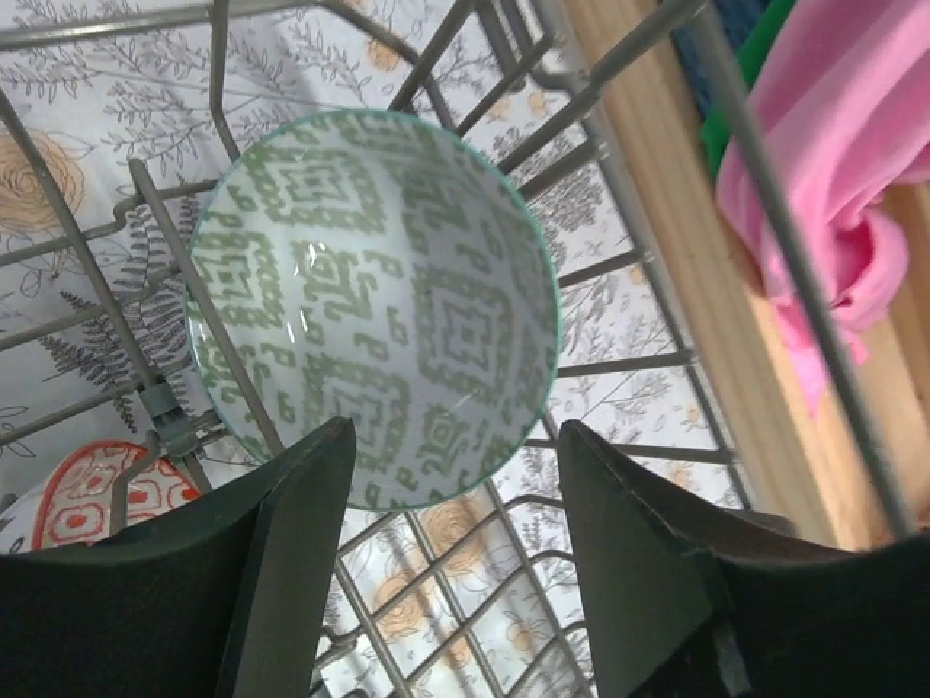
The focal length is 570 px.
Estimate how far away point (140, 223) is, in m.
0.234
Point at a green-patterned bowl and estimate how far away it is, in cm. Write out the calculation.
Position in the image: (372, 262)
Edge pixels: (302, 119), (482, 479)
Span in pixels = √((482 - 302)² + (479 - 119)²) = 402 px
True span ≈ 11.7 cm
Distance = focal length · true span / span in pixels = 570 · 11.7 / 402 = 16.6 cm
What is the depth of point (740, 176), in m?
0.293
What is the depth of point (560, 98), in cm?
34.0
